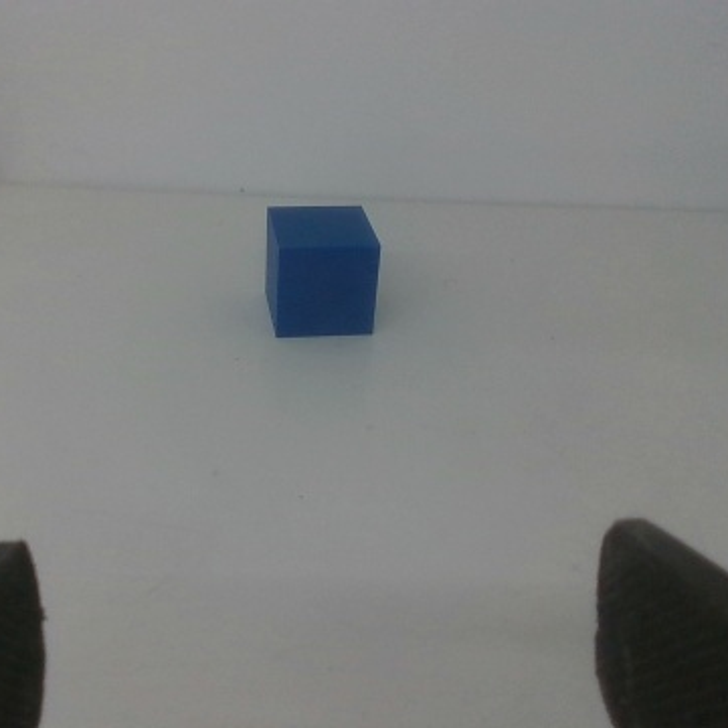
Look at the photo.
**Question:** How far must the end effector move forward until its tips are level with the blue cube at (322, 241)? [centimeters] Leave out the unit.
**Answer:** 33.8

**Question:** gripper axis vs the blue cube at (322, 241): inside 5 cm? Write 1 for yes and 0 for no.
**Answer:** 1

